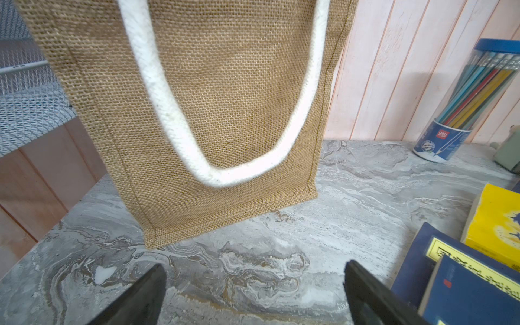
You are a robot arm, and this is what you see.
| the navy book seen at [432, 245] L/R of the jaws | Right |
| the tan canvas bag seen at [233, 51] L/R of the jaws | Left |
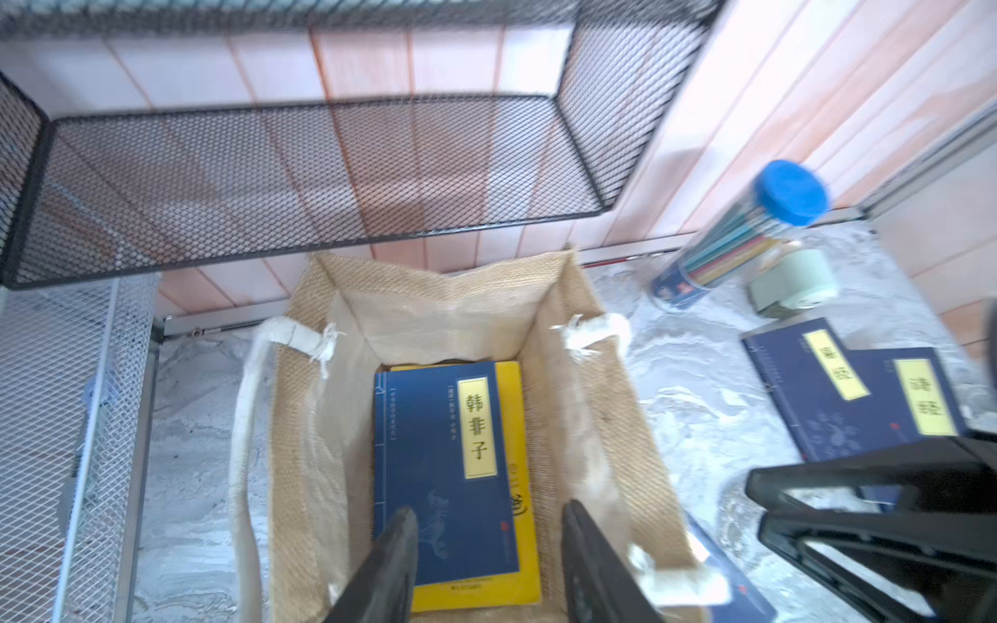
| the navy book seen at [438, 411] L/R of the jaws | Left |
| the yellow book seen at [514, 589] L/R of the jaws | Right |
